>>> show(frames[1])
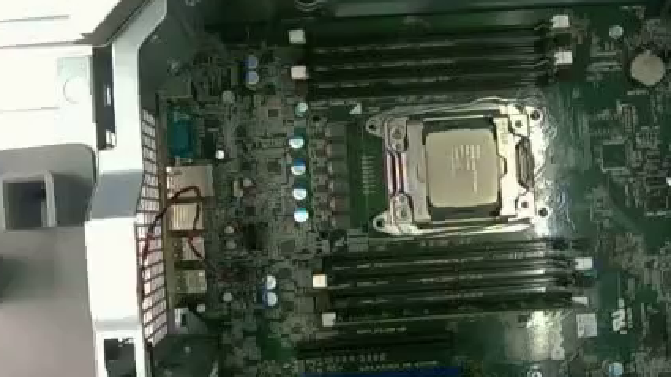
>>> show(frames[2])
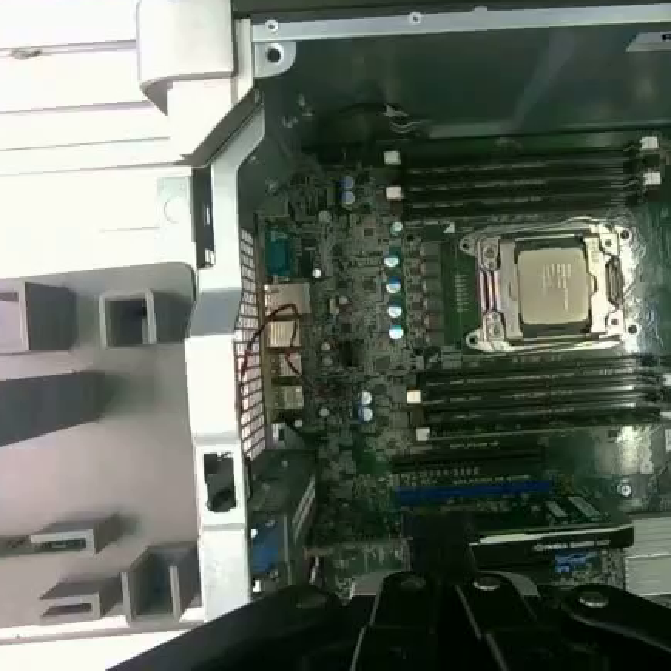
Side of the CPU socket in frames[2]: right.
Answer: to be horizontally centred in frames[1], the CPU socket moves left.
